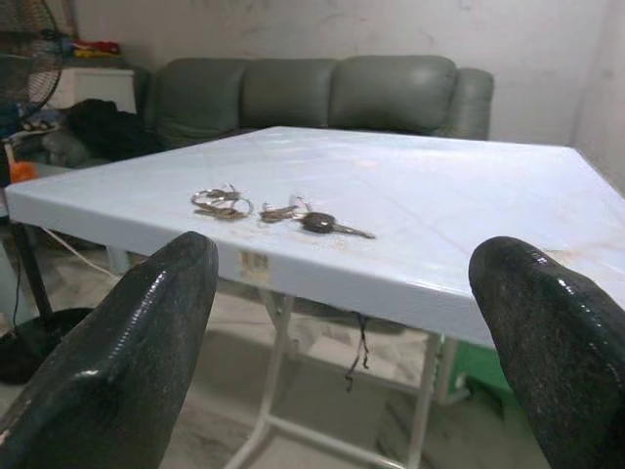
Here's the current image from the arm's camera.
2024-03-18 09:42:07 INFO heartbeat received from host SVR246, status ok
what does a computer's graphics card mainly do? it mainly renders the images and video that get shown on the screen.
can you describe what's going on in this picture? a white folding table stands in a room with a pale wall, and some keys and metal rings are lying near its front edge. behind it there's a padded sofa, with a fan and some clutter off to the left. two dark, shiny gripper fingers reach in from the bottom corners.
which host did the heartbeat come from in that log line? the heartbeat came from host SVR246.
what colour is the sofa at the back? dark greyish green
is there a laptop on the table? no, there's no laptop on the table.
The black-headed key at x=319, y=222 — depth? Close to 40.2 cm.
